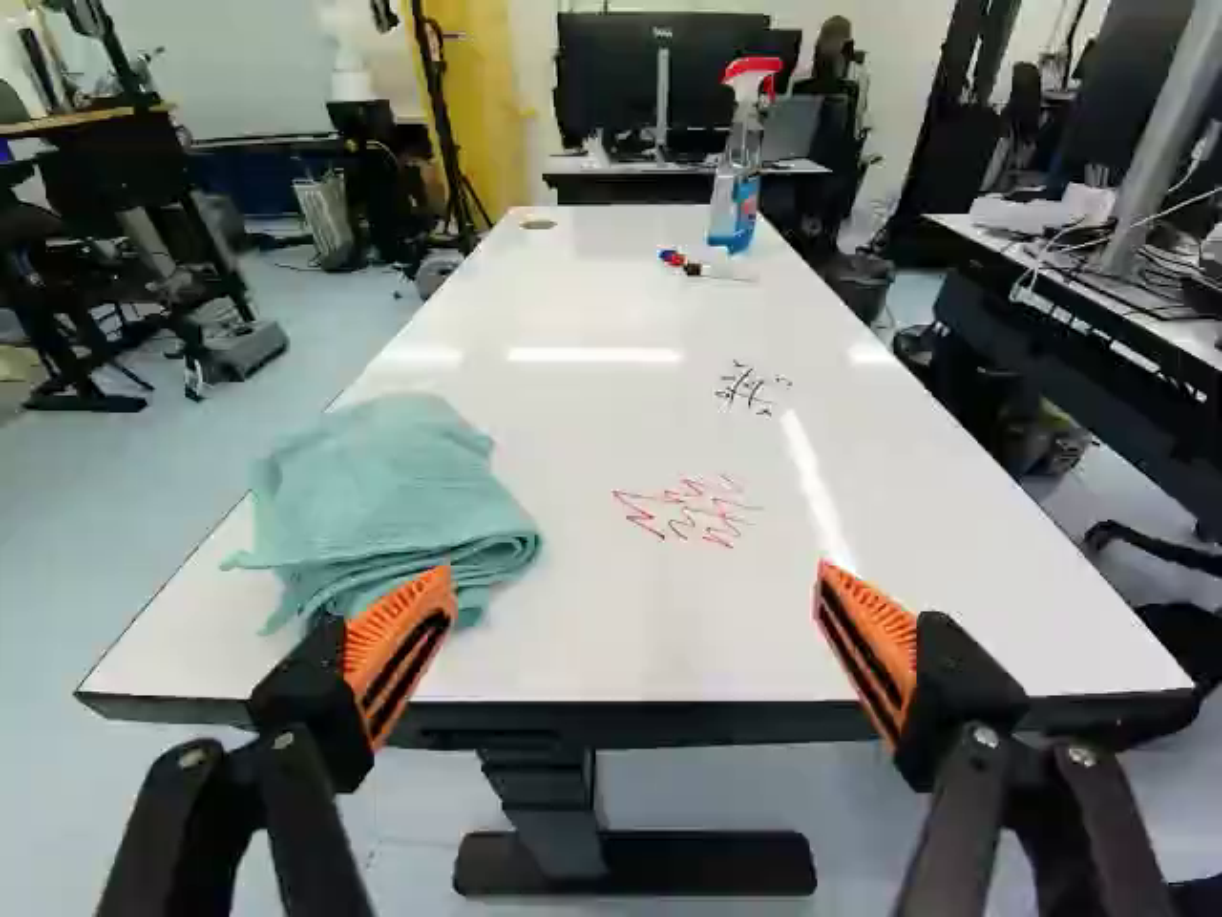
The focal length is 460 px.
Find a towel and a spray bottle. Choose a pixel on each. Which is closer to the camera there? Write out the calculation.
Towel: pixel (392, 499), depth ≈ 27.6 cm
Spray bottle: pixel (741, 157), depth ≈ 73.9 cm
Depths: 27.6 < 73.9
Closer to the camera: towel
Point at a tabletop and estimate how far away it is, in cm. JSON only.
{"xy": [573, 430], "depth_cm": 39.3}
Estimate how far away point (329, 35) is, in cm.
235.1
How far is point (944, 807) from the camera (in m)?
0.091
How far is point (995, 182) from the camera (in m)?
3.957
